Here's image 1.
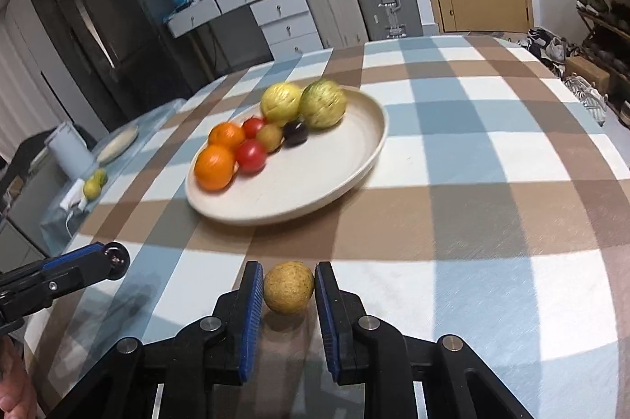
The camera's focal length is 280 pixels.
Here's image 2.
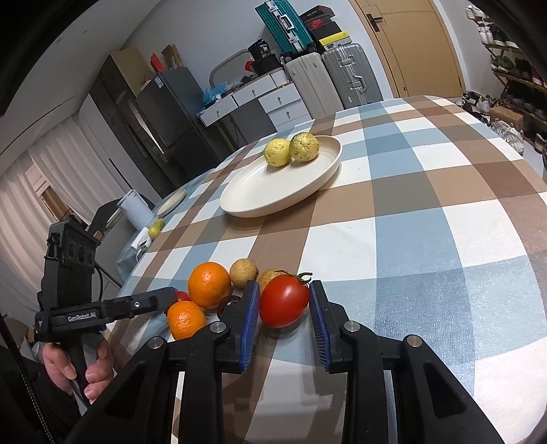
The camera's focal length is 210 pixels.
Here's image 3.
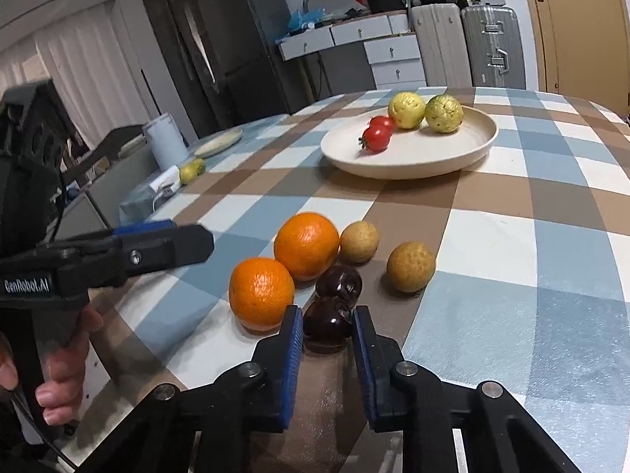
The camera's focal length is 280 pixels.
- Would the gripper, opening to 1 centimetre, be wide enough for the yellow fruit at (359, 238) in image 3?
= Nope
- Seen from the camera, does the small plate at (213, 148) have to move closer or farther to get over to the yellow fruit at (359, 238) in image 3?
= closer
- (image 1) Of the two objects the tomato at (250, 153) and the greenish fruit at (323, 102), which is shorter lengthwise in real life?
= tomato
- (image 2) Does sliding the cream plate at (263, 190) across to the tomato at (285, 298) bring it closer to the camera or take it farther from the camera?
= closer
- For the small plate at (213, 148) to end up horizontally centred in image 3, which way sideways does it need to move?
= right
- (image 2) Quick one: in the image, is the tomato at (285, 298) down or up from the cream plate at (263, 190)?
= down
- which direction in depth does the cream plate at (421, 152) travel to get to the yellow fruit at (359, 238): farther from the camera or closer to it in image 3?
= closer
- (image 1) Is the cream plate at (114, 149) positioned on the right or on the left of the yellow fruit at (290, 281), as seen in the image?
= left
